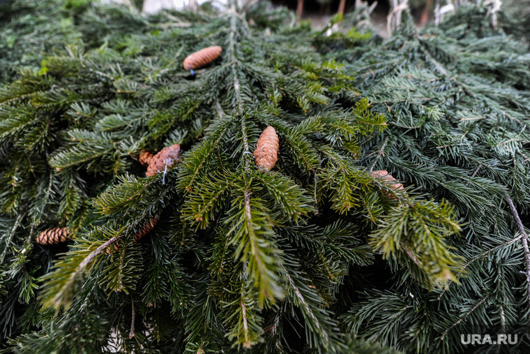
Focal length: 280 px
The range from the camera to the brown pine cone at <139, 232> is 15.2 inches.
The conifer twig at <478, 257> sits 14.7 inches from the camera.
